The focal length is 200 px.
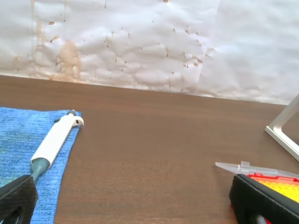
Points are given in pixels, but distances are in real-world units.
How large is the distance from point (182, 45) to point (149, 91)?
0.162 metres

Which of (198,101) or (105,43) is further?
(198,101)

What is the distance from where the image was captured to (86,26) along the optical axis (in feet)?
1.725

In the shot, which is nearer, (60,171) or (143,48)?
(60,171)

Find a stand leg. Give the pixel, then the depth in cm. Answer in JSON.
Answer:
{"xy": [293, 112], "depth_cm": 48.6}

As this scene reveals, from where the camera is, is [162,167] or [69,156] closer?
[69,156]

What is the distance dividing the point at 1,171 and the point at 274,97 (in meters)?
0.778

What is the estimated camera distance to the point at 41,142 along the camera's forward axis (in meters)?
0.335

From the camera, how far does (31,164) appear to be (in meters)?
0.281

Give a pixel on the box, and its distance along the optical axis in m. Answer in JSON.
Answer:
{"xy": [294, 193], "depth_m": 0.279}

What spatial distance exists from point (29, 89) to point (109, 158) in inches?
12.59

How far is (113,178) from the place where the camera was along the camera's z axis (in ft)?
1.012

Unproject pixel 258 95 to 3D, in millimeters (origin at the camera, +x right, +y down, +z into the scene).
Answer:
(357, -54, 704)

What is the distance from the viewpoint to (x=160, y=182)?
32.3 centimetres

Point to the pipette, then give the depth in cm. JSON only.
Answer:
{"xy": [53, 144], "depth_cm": 31.5}

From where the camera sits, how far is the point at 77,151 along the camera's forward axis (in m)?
0.340

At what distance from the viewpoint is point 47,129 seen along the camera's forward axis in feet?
1.208

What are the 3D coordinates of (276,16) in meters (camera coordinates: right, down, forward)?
(0.351, -0.266, 0.598)

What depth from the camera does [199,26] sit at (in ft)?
1.878

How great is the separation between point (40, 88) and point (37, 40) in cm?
13.2
